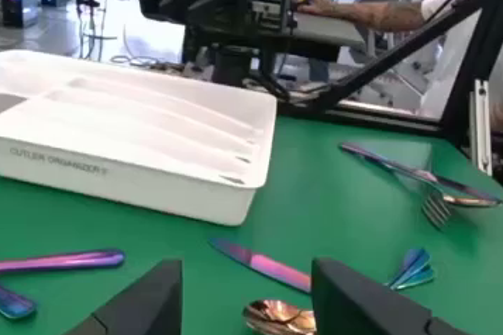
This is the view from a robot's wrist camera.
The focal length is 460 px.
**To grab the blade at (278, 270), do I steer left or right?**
right

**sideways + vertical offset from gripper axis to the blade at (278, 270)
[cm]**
4.4 right, 12.5 down

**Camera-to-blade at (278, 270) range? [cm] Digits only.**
37.4

